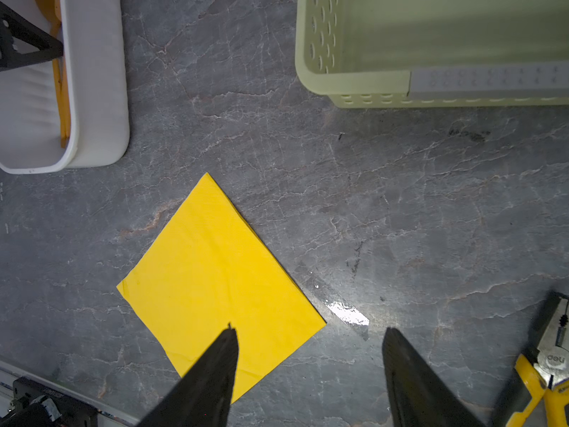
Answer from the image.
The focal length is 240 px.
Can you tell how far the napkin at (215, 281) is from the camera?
The camera is 28.7 cm from the napkin at (215, 281).
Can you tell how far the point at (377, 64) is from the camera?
The camera is 19.0 cm from the point at (377, 64).
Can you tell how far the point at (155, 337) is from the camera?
The camera is 33.6 cm from the point at (155, 337).
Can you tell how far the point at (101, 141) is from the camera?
The camera is 28.3 cm from the point at (101, 141).
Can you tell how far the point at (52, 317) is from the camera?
The camera is 42.9 cm from the point at (52, 317).
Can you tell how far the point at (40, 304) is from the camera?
The camera is 43.9 cm from the point at (40, 304).
